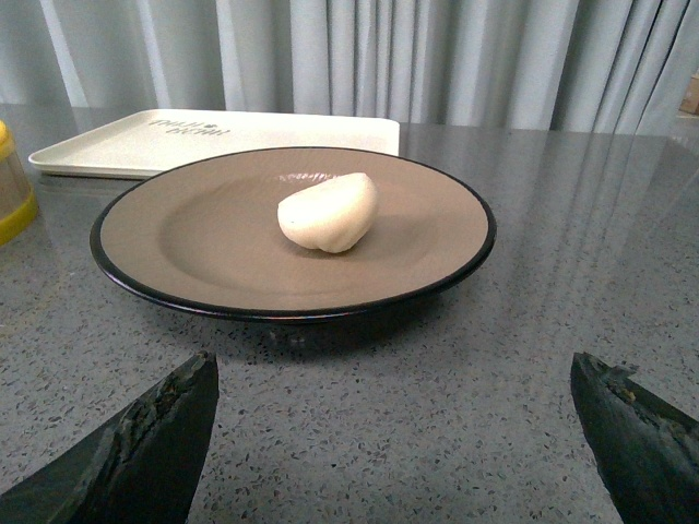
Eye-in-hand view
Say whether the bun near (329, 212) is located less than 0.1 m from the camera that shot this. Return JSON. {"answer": false}
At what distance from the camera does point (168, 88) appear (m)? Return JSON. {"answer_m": 0.679}
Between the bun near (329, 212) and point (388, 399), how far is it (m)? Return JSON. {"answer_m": 0.100}
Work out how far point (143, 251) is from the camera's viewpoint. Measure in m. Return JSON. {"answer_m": 0.216}
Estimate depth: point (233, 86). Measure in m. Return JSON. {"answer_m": 0.672}
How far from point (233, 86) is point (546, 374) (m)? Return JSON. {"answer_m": 0.635}
